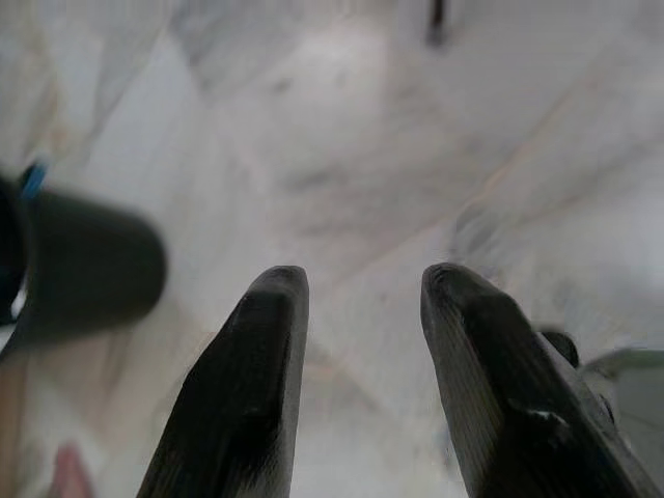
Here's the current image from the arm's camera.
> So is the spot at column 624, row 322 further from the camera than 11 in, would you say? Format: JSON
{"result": true}
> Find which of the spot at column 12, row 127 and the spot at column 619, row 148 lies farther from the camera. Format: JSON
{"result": "spot at column 12, row 127"}
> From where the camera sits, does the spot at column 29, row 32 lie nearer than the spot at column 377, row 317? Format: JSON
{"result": false}
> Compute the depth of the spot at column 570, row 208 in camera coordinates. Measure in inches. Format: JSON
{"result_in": 22.3}
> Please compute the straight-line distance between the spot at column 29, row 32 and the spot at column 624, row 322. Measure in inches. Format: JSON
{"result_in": 47.7}
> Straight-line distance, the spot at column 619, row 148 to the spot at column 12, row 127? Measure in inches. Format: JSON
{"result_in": 45.3}
